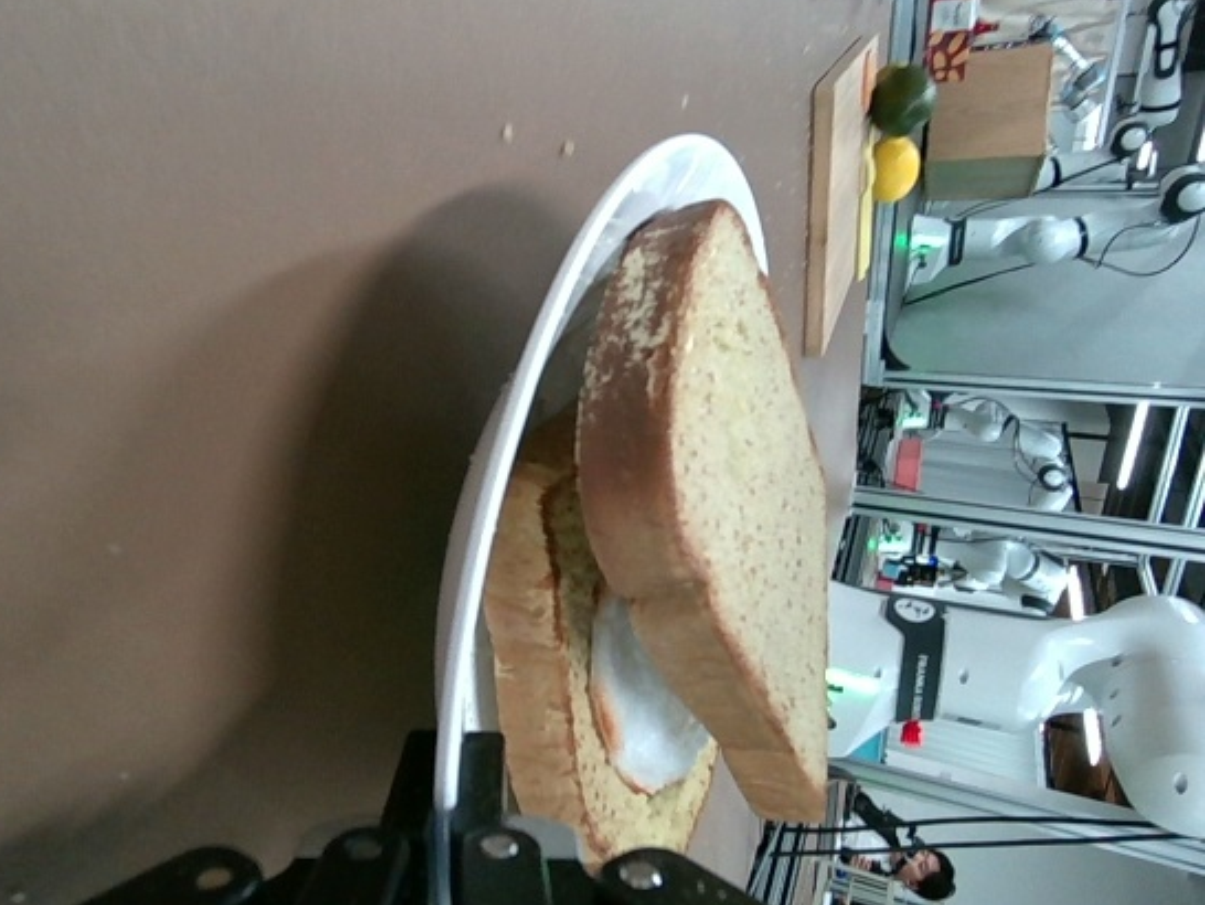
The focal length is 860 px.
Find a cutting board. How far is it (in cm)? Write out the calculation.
Pixel: (839, 193)
Endpoints: (835, 324), (846, 55)
Size in the image = √((846 − 835)² + (324 − 55)²) = 269 px
Real size ≈ 24.4 cm
Distance from the camera = focal length × real size / size in the image = 860 × 24.4 / 269 = 78.0 cm
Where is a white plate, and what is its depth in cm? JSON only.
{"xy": [687, 171], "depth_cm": 19.6}
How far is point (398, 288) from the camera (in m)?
0.19
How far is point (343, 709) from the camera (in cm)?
18.8
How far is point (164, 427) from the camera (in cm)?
13.8
